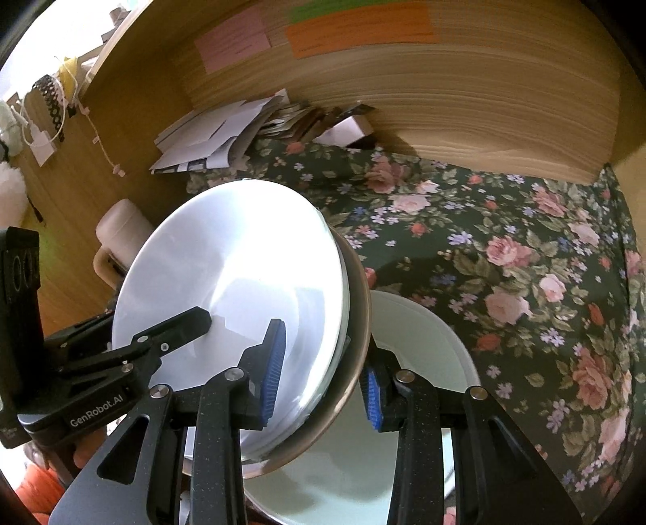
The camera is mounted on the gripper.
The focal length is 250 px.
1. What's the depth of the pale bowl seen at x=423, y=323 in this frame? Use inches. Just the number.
6.6
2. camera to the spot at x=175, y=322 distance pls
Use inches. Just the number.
5.1
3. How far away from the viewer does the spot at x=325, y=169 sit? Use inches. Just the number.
12.2
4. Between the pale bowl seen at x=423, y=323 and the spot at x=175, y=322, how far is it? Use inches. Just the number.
6.6
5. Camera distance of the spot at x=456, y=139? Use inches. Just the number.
11.6
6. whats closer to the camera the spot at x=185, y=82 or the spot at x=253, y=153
spot at x=253, y=153
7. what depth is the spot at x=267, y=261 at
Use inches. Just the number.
5.9
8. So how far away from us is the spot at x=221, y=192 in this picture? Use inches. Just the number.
5.5
